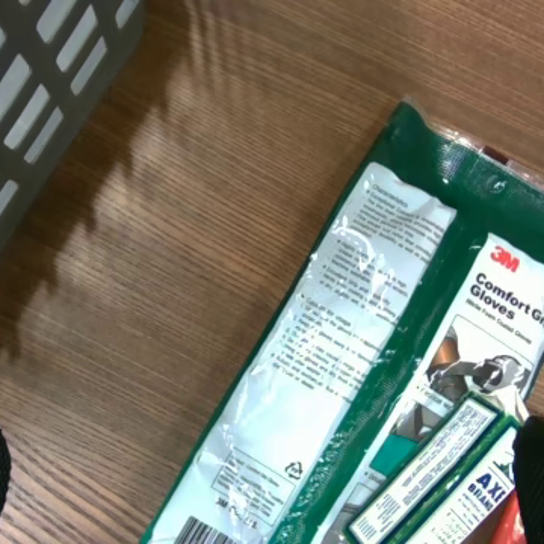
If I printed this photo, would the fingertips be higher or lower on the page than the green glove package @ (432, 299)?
lower
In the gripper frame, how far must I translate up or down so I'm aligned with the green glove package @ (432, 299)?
4.5 cm down
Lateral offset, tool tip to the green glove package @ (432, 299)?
8.2 cm to the right
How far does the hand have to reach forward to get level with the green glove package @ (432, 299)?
around 13.9 cm
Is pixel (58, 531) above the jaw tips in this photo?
no
